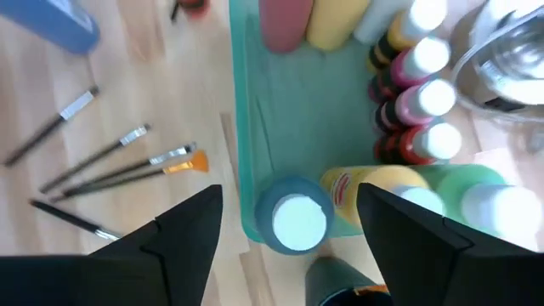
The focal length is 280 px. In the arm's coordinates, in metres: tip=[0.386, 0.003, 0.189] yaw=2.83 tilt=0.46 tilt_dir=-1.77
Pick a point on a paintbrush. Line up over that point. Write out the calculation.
Paintbrush: pixel (78, 104)
Going straight down, the gripper lands at: (294, 192)
Error right in the picture ≈ -0.238 m
Error up in the picture ≈ 0.088 m
Picture right, in the arm's axes = (cos(yaw), sin(yaw)) = (cos(2.83), sin(2.83)) = (-0.952, 0.307)
Picture up, in the arm's axes = (-sin(yaw), cos(yaw)) = (-0.307, -0.952)
Move = error right * picture right + error up * picture up = -0.238 * (-0.952, 0.307) + 0.088 * (-0.307, -0.952) = (0.200, -0.157) m
Target = tip + move = (0.386, 0.003) + (0.200, -0.157) = (0.586, -0.154) m
Length of the move = sqrt(0.200^2 + (-0.157)^2) = 0.254 m
Lined up already (within 0.02 m)? 0.254 >= 0.02, so no
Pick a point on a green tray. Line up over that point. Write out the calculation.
Green tray: pixel (304, 106)
Going straight down, the gripper lands at: (294, 192)
Error right in the picture ≈ 0.016 m
Error up in the picture ≈ 0.086 m
Picture right, in the arm's axes = (cos(yaw), sin(yaw)) = (cos(2.83), sin(2.83)) = (-0.952, 0.307)
Picture up, in the arm's axes = (-sin(yaw), cos(yaw)) = (-0.307, -0.952)
Move = error right * picture right + error up * picture up = 0.016 * (-0.952, 0.307) + 0.086 * (-0.307, -0.952) = (-0.042, -0.077) m
Target = tip + move = (0.386, 0.003) + (-0.042, -0.077) = (0.344, -0.074) m
Length of the move = sqrt((-0.042)^2 + (-0.077)^2) = 0.088 m
Lined up already (within 0.02 m)? 0.088 >= 0.02, so no
